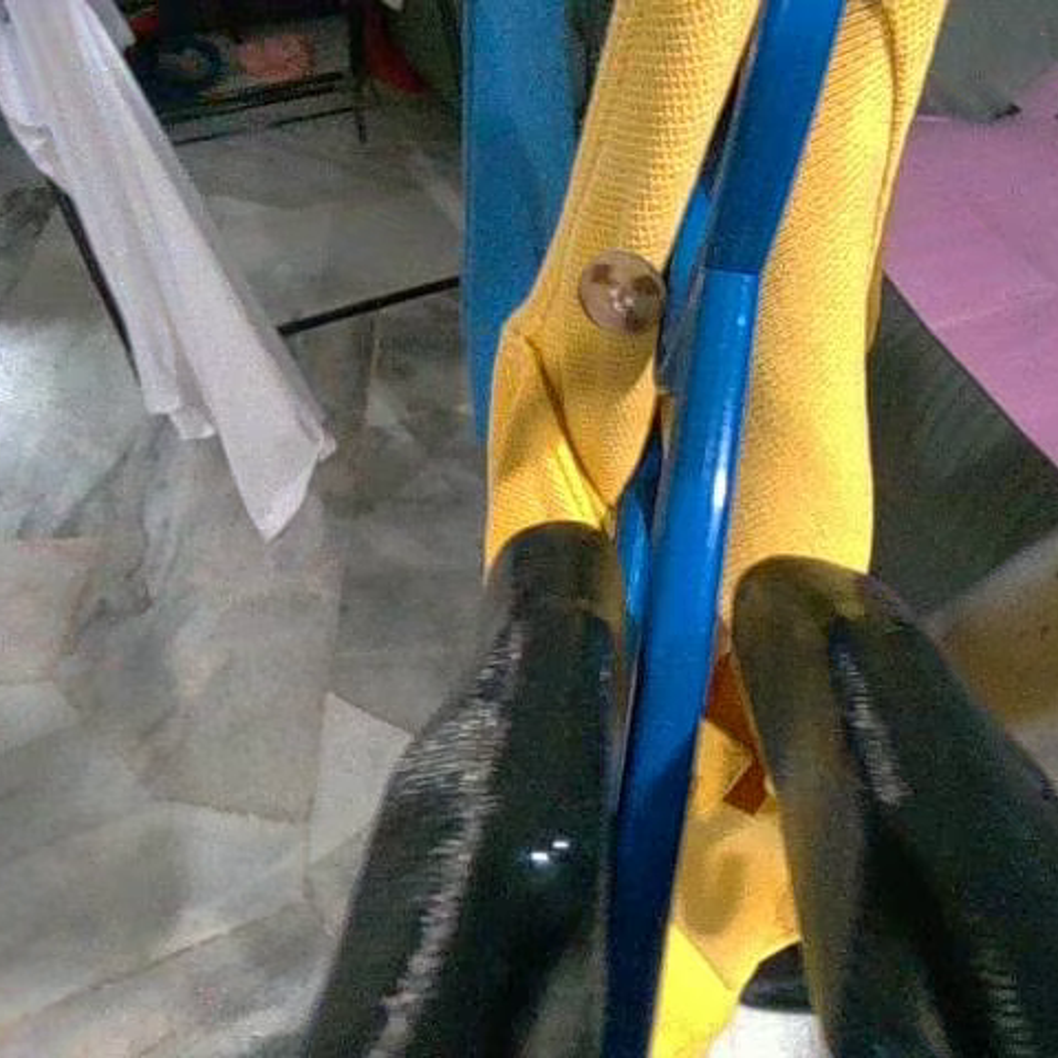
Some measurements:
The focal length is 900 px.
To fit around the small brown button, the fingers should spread 1.1 centimetres.
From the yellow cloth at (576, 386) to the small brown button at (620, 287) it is 1.5 centimetres.
